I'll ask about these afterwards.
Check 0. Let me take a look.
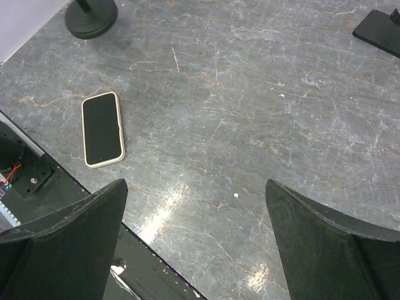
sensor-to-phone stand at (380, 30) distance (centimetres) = 45.6
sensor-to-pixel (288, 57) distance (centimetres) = 47.3
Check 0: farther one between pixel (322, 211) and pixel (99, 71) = pixel (99, 71)
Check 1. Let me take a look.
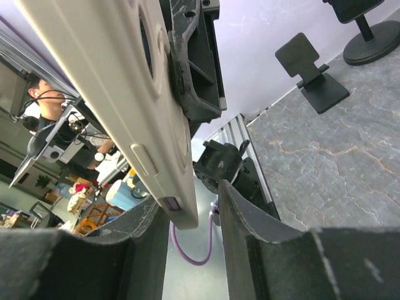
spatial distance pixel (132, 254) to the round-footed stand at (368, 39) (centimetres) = 64.5
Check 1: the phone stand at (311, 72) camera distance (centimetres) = 52.1
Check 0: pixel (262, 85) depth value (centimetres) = 46.2
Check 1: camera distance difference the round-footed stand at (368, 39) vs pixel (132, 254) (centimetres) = 45.2
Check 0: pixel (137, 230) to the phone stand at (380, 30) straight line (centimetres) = 57.4
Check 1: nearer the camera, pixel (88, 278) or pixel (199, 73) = pixel (88, 278)
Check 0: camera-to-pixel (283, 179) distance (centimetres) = 39.7
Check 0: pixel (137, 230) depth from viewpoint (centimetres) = 40.4
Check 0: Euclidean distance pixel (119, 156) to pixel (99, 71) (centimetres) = 21.9
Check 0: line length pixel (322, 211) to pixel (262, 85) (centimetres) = 40.3
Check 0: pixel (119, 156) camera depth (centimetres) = 44.4
